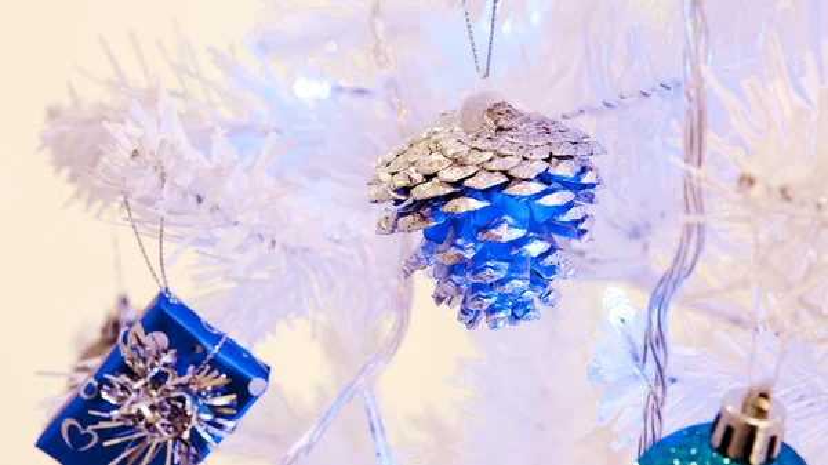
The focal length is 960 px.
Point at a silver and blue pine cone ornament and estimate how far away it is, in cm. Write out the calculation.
Location: (490, 207)
Edge pixels: (485, 108), (496, 326)
Size in pixels = √((496 − 485)² + (326 − 108)²) = 218 px
True size ≈ 4.9 cm
Depth = focal length × true size / size in pixels = 960 × 4.9 / 218 = 21.6 cm
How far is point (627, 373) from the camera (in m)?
0.240
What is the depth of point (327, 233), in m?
0.280
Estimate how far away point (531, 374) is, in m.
0.309
